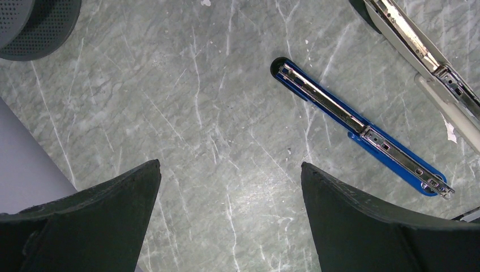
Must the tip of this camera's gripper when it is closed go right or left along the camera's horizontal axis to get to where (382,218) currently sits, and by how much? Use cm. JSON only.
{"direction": "right", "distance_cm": 4.6}

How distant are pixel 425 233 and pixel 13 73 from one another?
0.480m

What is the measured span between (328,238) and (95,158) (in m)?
0.365

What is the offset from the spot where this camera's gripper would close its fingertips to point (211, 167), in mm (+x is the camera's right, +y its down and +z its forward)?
(-34, 27, 206)

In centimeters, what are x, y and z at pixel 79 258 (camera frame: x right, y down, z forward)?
(-4.9, 3.7, 7.5)

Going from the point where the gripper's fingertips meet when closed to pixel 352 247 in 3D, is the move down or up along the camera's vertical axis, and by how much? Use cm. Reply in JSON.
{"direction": "down", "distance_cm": 1.9}

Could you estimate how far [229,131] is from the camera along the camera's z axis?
1.121 ft

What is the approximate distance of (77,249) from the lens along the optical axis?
0.242ft

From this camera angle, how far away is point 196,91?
33.2 centimetres

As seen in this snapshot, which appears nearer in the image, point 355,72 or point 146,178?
point 146,178

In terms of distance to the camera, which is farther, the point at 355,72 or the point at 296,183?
the point at 296,183

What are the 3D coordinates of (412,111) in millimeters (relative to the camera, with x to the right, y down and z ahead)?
(227, -35, 318)

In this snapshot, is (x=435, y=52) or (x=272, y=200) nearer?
(x=435, y=52)

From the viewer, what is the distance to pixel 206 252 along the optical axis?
388 millimetres

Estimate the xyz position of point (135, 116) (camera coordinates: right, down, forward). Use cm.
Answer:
(-14.8, -3.0, 34.6)

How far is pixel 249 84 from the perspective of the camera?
12.83 inches

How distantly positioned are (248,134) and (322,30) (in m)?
0.163

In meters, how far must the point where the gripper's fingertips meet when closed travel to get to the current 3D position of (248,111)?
0.193

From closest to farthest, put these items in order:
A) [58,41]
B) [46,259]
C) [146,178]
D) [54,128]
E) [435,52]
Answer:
1. [46,259]
2. [146,178]
3. [435,52]
4. [58,41]
5. [54,128]

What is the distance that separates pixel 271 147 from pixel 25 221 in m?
0.301

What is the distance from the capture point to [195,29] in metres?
0.315

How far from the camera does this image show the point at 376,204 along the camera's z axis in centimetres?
8.5

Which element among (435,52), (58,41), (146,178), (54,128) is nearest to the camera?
(146,178)

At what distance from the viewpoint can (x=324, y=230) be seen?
10.8 centimetres

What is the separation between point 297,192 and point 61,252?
0.321 m

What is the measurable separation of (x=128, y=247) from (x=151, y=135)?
26.0 centimetres

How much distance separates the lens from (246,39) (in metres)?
0.313
